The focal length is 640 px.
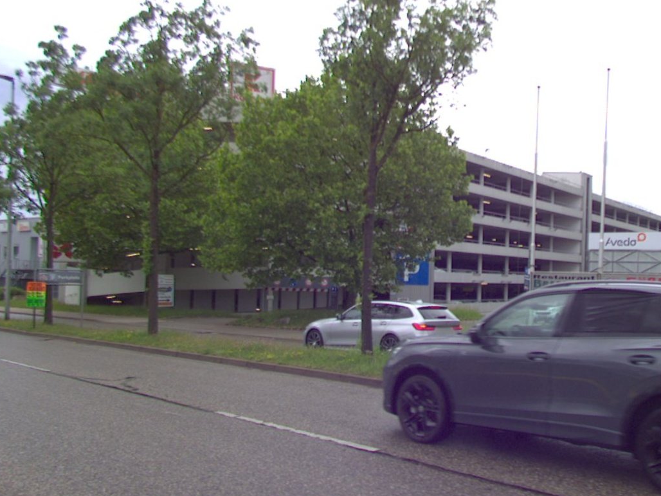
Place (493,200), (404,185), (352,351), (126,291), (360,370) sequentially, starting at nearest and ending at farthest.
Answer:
(360,370)
(352,351)
(404,185)
(126,291)
(493,200)

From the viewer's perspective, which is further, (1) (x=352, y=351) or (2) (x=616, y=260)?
(2) (x=616, y=260)

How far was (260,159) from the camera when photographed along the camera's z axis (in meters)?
28.8

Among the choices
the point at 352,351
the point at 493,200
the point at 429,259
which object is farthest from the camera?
the point at 493,200

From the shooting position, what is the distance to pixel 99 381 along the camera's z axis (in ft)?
38.6

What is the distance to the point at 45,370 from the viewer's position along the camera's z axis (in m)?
13.3

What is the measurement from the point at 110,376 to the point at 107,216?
25.2m

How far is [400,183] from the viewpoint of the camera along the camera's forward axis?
2687 centimetres

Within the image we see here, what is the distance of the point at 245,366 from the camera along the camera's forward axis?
13806 mm

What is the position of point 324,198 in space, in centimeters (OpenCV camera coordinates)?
(-17, -199, 2700)

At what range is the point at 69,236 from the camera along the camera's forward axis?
131ft

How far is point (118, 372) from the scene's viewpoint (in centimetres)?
1306

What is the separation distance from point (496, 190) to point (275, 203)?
5451cm

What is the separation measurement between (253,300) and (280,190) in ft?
74.4

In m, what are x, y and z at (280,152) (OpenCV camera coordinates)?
(-2.12, -4.16, 29.87)

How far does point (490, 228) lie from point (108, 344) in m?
50.8

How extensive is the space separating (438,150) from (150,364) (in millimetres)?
18290

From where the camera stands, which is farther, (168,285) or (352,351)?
(168,285)

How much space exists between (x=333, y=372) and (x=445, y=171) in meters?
17.5

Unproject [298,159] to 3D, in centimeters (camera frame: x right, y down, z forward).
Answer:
(-128, -363, 2783)

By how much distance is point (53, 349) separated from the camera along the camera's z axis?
743 inches

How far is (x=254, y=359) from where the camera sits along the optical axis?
14049mm

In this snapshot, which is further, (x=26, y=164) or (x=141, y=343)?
(x=26, y=164)
